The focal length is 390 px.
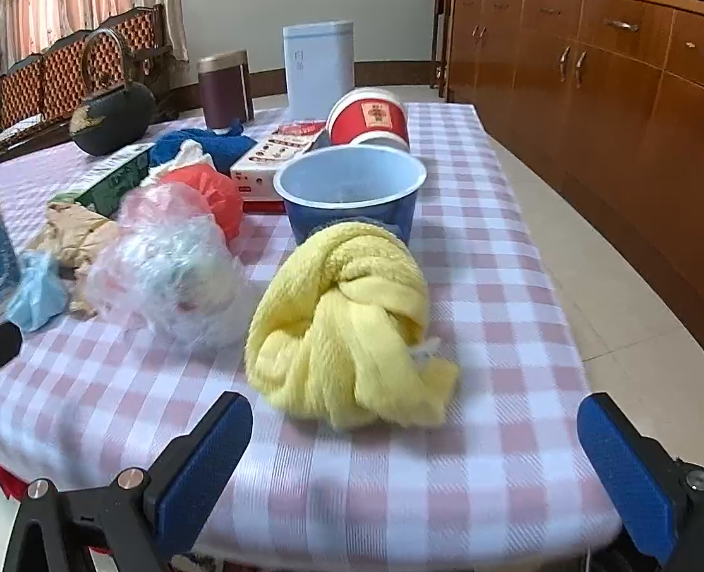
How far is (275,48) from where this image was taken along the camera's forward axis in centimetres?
220.0

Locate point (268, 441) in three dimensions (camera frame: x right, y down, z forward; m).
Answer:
(-0.034, 0.061, 0.143)

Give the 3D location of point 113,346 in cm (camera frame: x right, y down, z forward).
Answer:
(-13.7, 3.4, 18.9)

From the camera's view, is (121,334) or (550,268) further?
(550,268)

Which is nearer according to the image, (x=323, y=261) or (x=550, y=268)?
(x=323, y=261)

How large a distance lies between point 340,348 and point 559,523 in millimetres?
103

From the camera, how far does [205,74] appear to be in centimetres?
42.1

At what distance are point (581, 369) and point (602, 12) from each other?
3.770ft

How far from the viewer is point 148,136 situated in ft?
1.654

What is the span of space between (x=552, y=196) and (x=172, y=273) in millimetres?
1315

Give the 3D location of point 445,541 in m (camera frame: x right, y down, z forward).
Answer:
(0.029, 0.090, 0.112)

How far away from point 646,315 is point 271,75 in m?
2.521

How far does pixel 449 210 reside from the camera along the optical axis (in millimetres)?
266

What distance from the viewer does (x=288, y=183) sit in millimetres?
219

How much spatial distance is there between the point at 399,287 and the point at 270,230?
6.09 inches

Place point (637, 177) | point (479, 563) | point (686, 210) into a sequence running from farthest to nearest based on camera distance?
point (637, 177) > point (686, 210) > point (479, 563)

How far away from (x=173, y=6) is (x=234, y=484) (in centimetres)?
279.8

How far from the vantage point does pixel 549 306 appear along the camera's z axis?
0.186 meters

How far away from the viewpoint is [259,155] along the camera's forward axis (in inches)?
11.25

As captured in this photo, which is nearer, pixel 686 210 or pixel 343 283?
pixel 343 283

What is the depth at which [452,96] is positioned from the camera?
77.42 inches

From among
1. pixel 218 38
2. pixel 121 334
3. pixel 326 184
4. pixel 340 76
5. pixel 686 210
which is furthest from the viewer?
pixel 218 38

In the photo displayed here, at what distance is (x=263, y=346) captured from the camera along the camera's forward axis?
0.147 meters
